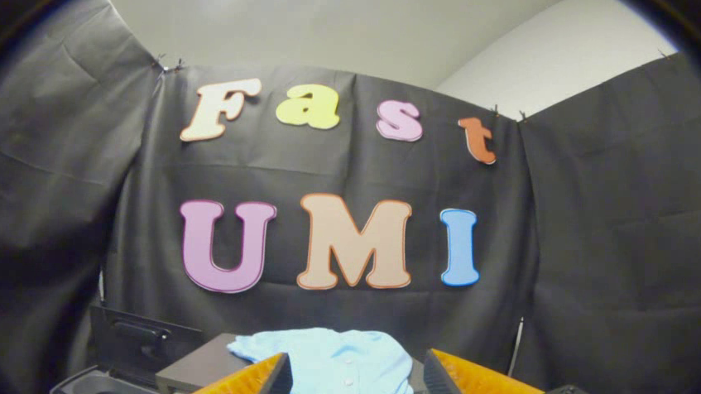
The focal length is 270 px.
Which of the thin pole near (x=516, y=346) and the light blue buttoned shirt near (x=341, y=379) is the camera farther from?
The thin pole
